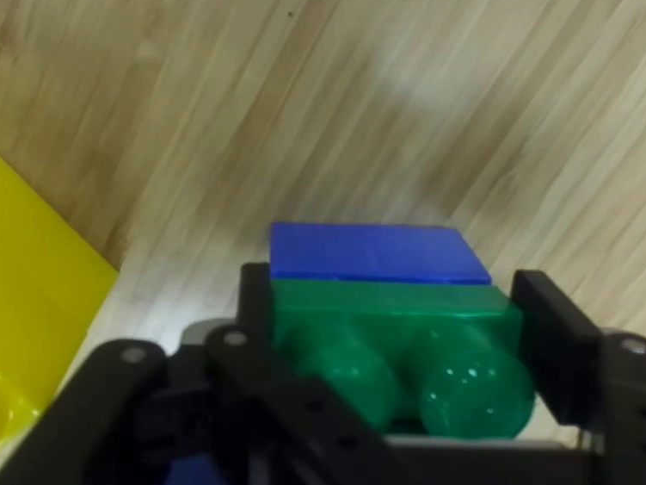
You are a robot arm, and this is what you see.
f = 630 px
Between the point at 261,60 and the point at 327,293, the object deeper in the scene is the point at 261,60.
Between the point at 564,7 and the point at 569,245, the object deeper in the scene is the point at 569,245.
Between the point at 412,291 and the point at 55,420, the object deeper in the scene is the point at 412,291.
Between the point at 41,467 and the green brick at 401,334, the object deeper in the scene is the green brick at 401,334.
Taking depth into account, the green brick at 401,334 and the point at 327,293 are 20 mm apart.
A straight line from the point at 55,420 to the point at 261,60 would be 126 mm long.
